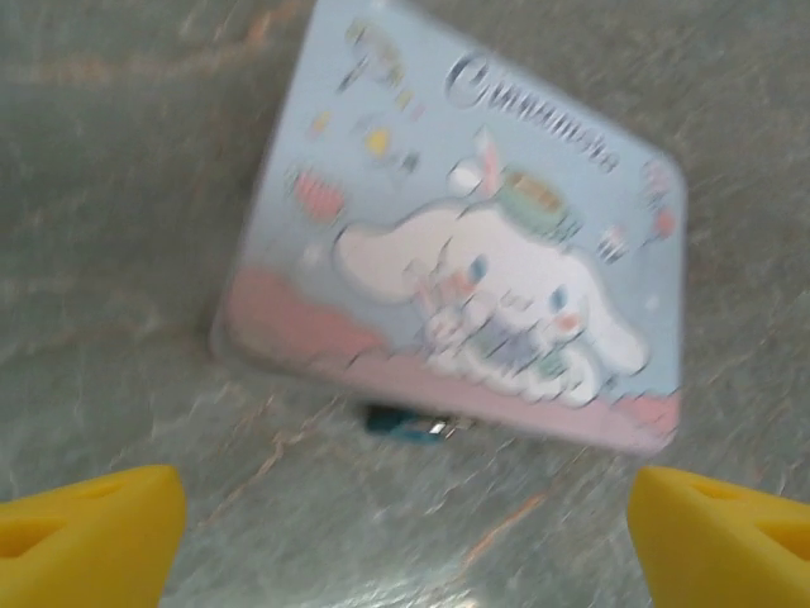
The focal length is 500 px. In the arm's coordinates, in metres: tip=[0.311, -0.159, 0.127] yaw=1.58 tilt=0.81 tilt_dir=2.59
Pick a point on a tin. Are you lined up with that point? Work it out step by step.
Tin: pixel (380, 214)
Where the gripper would land, going straight down: (263, 450)
Gap right in the picture ≈ 0.015 m
Gap up in the picture ≈ 0.073 m
Picture right, in the arm's axes = (cos(yaw), sin(yaw)) = (cos(1.58), sin(1.58)) = (-0.009, 1.000)
Picture up, in the arm's axes = (-sin(yaw), cos(yaw)) = (-1.000, -0.009)
Move = gap right × picture right + gap up × picture up = 0.015 × (-0.009, 1.000) + 0.073 × (-1.000, -0.009) = (-0.073, 0.014) m
Goal = tip + move = (0.311, -0.159) + (-0.073, 0.014) = (0.238, -0.145) m
Length of the move = √((-0.073)² + 0.014²) = 0.074 m
Lined up (within 0.02 m)? 0.074 ≥ 0.02, so no
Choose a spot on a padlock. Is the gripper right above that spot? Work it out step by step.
Padlock: pixel (408, 424)
Where the gripper would land, going straight down: (263, 450)
Gap right in the picture ≈ 0.054 m
Gap up in the picture ≈ 0.010 m
Picture right, in the arm's axes = (cos(yaw), sin(yaw)) = (cos(1.58), sin(1.58)) = (-0.009, 1.000)
Picture up, in the arm's axes = (-sin(yaw), cos(yaw)) = (-1.000, -0.009)
Move = gap right × picture right + gap up × picture up = 0.054 × (-0.009, 1.000) + 0.010 × (-1.000, -0.009) = (-0.010, 0.054) m
Goal = tip + move = (0.311, -0.159) + (-0.010, 0.054) = (0.301, -0.105) m
Length of the move = √((-0.010)² + 0.054²) = 0.055 m
Lined up (within 0.02 m)? 0.055 ≥ 0.02, so no
